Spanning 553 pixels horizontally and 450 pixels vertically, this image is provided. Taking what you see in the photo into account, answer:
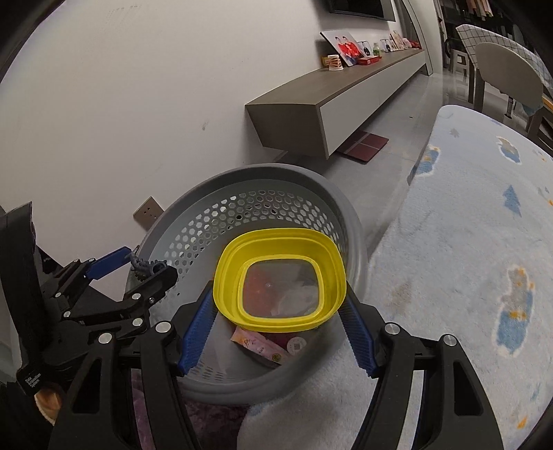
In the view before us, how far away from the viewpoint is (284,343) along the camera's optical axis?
352 mm

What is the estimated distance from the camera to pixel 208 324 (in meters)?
0.096

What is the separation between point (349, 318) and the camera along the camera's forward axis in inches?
3.65

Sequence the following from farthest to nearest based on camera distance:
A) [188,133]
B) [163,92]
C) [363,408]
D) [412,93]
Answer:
[412,93] > [188,133] > [163,92] > [363,408]

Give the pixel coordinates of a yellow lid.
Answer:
(280, 277)

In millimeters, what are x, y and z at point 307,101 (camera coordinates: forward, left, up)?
(544, -90, 406)

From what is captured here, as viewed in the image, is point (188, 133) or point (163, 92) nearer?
point (163, 92)

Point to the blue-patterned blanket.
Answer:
[467, 242]

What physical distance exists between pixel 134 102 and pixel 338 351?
713mm

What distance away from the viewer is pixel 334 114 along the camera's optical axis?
588 mm

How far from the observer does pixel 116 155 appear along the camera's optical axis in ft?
1.483

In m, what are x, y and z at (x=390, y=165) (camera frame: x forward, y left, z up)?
(0.824, -0.508, 0.318)

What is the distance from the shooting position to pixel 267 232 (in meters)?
0.139

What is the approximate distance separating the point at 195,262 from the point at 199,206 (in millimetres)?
89

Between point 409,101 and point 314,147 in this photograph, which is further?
point 409,101

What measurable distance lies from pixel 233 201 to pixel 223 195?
0.017 metres

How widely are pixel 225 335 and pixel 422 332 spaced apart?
0.328m

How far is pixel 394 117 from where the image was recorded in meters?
1.065

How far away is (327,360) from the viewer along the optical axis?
0.123 m
